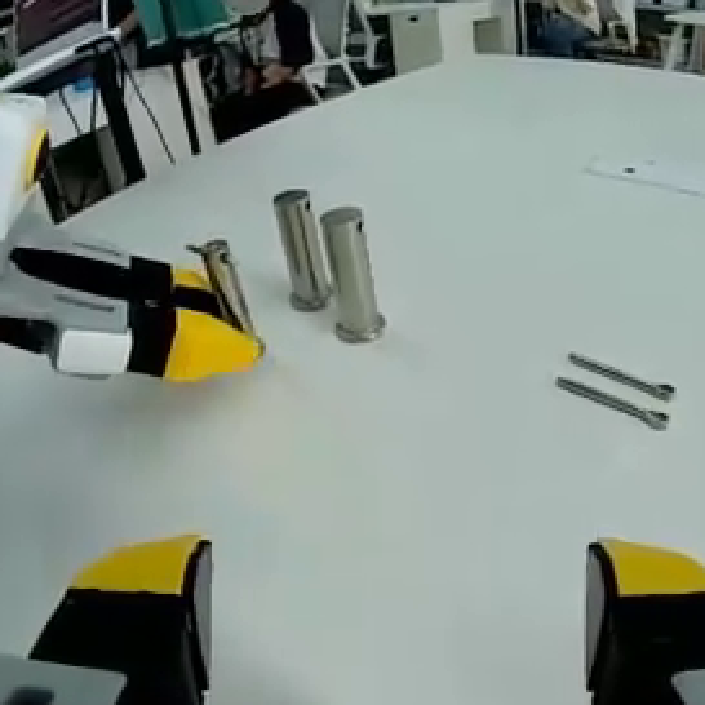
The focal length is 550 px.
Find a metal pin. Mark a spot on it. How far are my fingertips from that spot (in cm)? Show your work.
Where the fingertips would meet: at (384, 556), depth ~ 12.5 cm
Metal pin: at (293, 205), depth ~ 27.4 cm
Forward = object depth - fingertip depth = 27.4 - 12.5 = 14.9 cm
Right of the fingertips ~ -4.2 cm
Down from the fingertips ~ -11.3 cm
Straight-line distance = sqrt(forward**2 + right**2 + down**2) = sqrt(14.9**2 + (-4.2)**2 + (-11.3)**2) = 19.2 cm
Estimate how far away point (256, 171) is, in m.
0.531
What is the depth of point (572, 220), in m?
0.354
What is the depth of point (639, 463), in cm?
18.3
